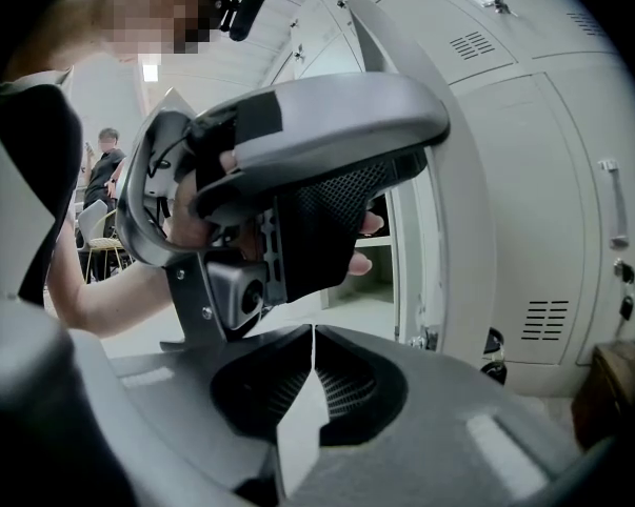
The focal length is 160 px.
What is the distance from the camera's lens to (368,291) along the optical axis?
61.9 cm

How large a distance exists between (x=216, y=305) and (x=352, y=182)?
0.382 ft

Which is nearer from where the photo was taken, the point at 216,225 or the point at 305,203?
the point at 216,225

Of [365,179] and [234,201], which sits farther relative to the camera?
[365,179]

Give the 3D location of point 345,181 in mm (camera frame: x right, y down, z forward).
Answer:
(20, -51, 105)

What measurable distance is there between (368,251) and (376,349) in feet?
2.102

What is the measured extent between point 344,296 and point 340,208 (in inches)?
20.08

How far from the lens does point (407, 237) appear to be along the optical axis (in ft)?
0.849

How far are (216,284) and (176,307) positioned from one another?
0.133ft

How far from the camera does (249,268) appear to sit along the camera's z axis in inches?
3.60

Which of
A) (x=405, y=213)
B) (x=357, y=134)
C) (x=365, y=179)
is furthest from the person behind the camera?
(x=405, y=213)

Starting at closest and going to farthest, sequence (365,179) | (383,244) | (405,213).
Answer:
1. (365,179)
2. (405,213)
3. (383,244)

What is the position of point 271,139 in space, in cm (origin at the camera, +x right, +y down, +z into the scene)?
(-1.6, -3.9, 4.6)

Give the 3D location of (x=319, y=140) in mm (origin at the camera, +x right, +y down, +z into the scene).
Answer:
(1, -38, 46)

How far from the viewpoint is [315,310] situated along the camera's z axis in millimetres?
507

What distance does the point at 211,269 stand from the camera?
79mm

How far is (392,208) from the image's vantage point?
0.272 meters

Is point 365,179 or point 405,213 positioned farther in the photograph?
point 405,213

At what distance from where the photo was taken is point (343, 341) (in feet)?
0.219

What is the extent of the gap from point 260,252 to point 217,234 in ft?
0.120

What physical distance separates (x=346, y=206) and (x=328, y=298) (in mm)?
451

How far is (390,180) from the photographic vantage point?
0.318 ft

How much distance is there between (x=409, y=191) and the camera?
0.251 m
